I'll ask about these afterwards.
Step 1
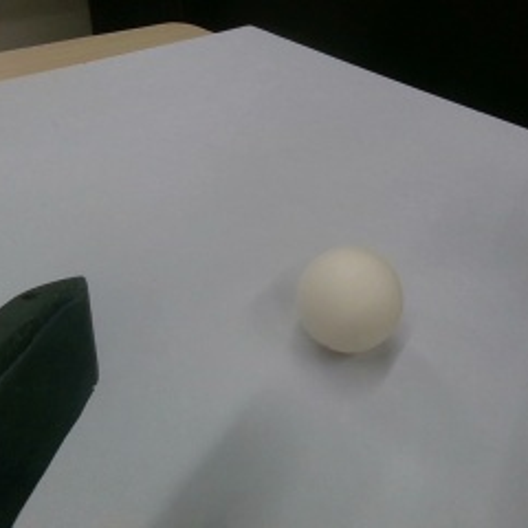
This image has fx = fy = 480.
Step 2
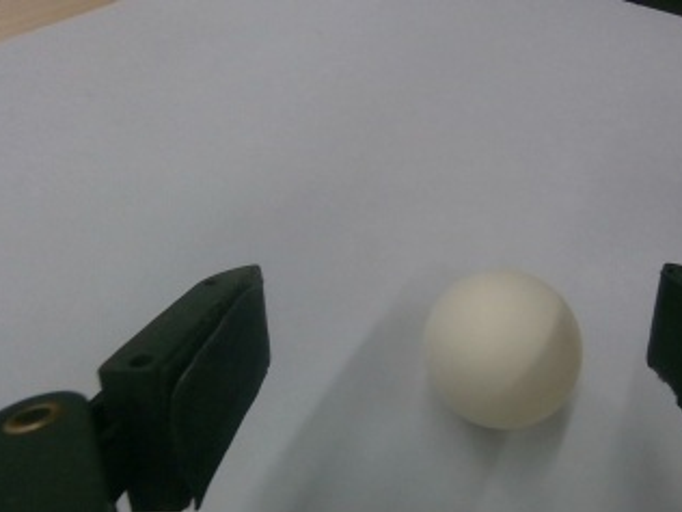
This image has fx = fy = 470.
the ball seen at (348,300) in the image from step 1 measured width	39 mm
